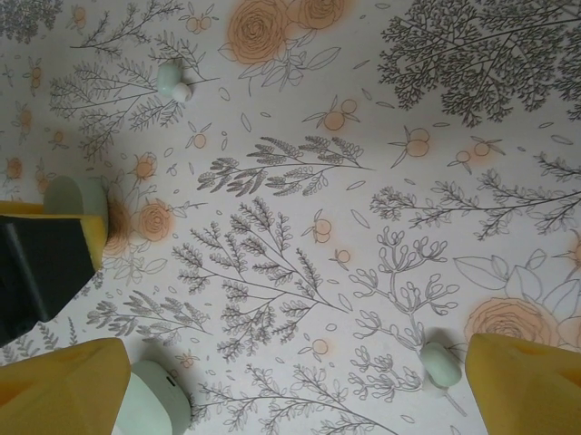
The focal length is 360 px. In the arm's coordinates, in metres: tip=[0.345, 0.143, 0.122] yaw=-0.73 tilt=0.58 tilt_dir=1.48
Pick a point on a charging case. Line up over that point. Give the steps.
Charging case: at (154, 408)
Spot straight below the gripper: (367, 285)
Error right in the image ≈ -0.128 m
Error up in the image ≈ -0.079 m
Image right, in the arm's axes = (cos(yaw), sin(yaw)) = (cos(-0.73), sin(-0.73)) = (0.745, -0.667)
Image up, in the arm's axes = (-sin(yaw), cos(yaw)) = (0.667, 0.745)
Move = error right × image right + error up × image up = -0.128 × (0.745, -0.667) + (-0.079) × (0.667, 0.745) = (-0.148, 0.027) m
Goal = tip + move = (0.345, 0.143) + (-0.148, 0.027) = (0.197, 0.170) m
Length of the move = √((-0.148)² + 0.027²) = 0.150 m
Lined up already (within 0.02 m)? 0.150 ≥ 0.02, so no
